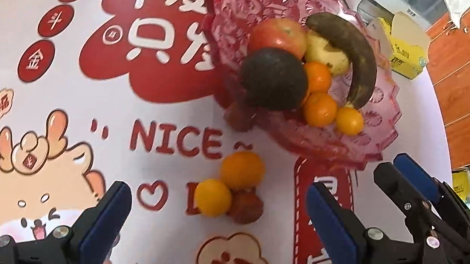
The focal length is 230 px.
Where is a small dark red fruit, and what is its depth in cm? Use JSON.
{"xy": [247, 207], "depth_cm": 19.4}
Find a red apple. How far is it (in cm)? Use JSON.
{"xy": [277, 38], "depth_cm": 23.3}
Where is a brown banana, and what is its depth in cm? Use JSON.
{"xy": [357, 62], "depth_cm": 23.3}
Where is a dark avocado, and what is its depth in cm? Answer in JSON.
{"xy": [272, 83], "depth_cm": 18.3}
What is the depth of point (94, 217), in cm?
7.7
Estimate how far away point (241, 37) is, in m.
0.260
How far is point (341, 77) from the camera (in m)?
0.297
